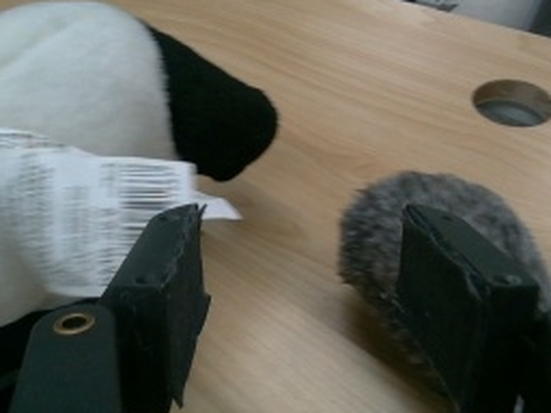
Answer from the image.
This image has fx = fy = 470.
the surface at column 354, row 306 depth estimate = 21.8 cm
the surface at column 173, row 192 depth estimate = 16.1 cm
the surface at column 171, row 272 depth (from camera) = 7.6 cm
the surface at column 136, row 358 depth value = 7.3 cm
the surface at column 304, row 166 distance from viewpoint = 28.1 cm
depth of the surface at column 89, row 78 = 16.3 cm
